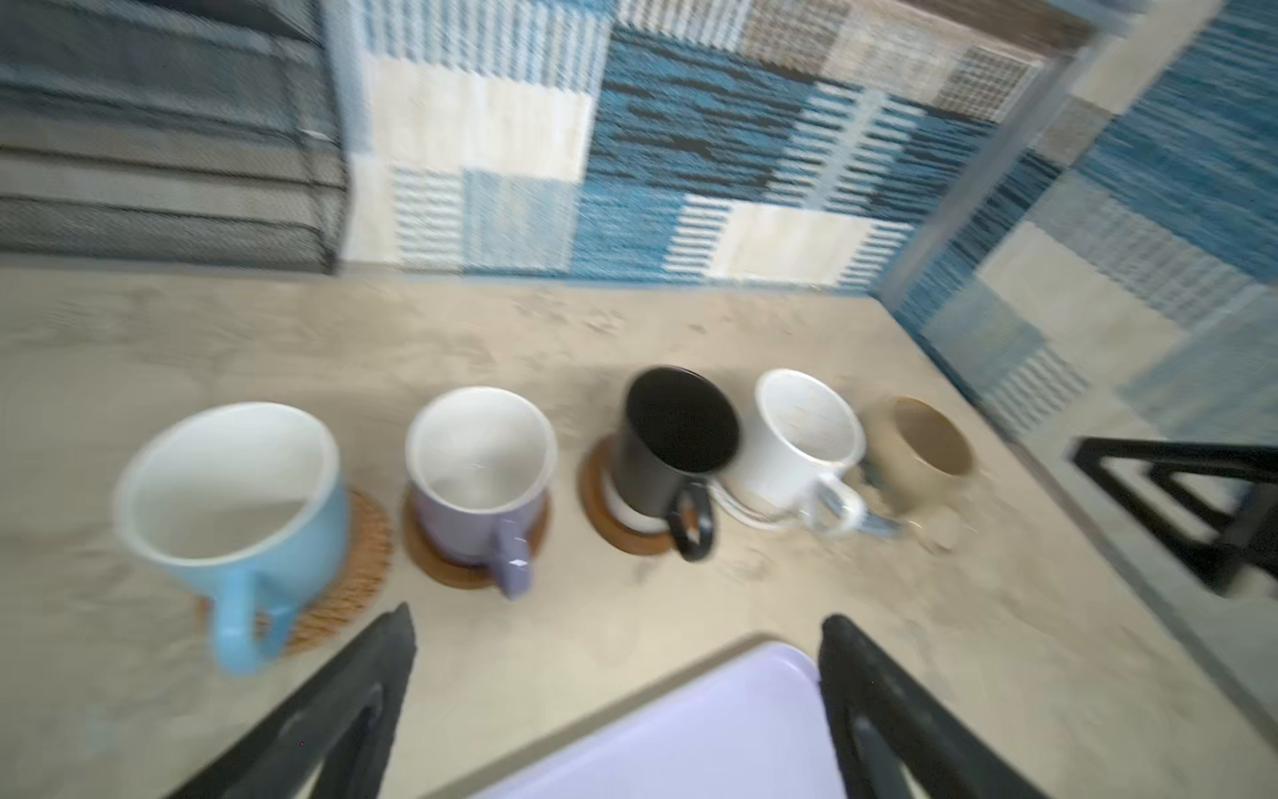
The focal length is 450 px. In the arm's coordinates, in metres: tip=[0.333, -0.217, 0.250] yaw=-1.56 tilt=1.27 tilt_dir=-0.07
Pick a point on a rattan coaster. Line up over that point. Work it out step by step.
Rattan coaster: at (367, 553)
Where the gripper would land: (509, 787)
Error right in the image ≈ -0.115 m
Error up in the image ≈ 0.112 m
Image right, in the arm's axes = (cos(yaw), sin(yaw)) = (cos(-1.56), sin(-1.56)) = (0.011, -1.000)
Image up, in the arm's axes = (-sin(yaw), cos(yaw)) = (1.000, 0.011)
Move = error right × image right + error up × image up = -0.115 × (0.011, -1.000) + 0.112 × (1.000, 0.011) = (0.111, 0.116) m
Target = tip + move = (0.333, -0.217) + (0.111, 0.116) = (0.444, -0.101) m
Distance to move = √(0.111² + 0.116²) = 0.161 m
Lined up before moving (within 0.02 m)? 0.161 ≥ 0.02, so no
